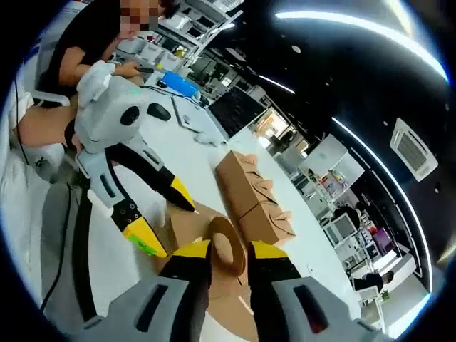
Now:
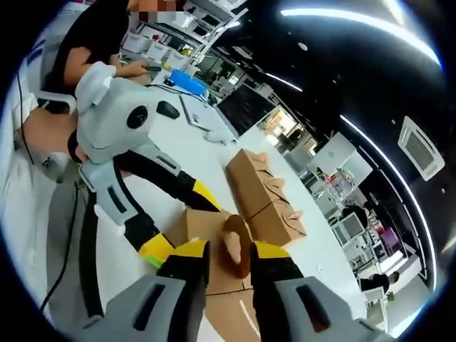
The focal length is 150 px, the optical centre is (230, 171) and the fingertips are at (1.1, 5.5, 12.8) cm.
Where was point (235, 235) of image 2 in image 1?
[223, 235]
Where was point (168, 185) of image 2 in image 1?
[150, 178]
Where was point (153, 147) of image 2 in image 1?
[141, 141]
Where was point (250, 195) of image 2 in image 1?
[239, 196]
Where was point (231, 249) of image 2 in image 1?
[221, 248]
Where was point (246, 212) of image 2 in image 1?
[235, 213]
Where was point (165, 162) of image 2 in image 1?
[150, 157]
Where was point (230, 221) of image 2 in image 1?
[216, 220]
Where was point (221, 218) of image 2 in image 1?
[206, 218]
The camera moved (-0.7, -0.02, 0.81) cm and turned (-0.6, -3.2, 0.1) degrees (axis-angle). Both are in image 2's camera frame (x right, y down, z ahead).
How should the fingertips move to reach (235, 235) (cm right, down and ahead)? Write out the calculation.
In image 1: (223, 235)
Lens distortion: small
Without the rotation = (223, 235) rotated by (0.6, 3.2, -0.1) degrees = (232, 233)
Disparity in x = 232 - 235 = -3 px, too small to triangulate
Estimated depth ~ 16.0 cm
Right of the camera ~ 0.6 cm
Down from the camera ~ 7.3 cm
Offset = (right, down, depth) - fingertips = (0.6, 7.3, 16.0) - (1.1, 5.5, 12.8) = (-0.5, 1.8, 3.2) cm
If I closed now, would that point be between the fingertips? no
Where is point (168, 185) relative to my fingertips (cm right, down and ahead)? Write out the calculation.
In image 1: (150, 178)
Lens distortion: small
Without the rotation = (150, 178) rotated by (0.6, 3.2, -0.1) degrees = (161, 176)
Disparity in y = 176 - 185 = -9 px, too small to triangulate
Estimated depth ~ 16.5 cm
Right of the camera ~ -7.2 cm
Down from the camera ~ 1.7 cm
Offset = (right, down, depth) - fingertips = (-7.2, 1.7, 16.5) - (1.1, 5.5, 12.8) = (-8.3, -3.8, 3.7) cm
If I closed now, would that point be between the fingertips? no
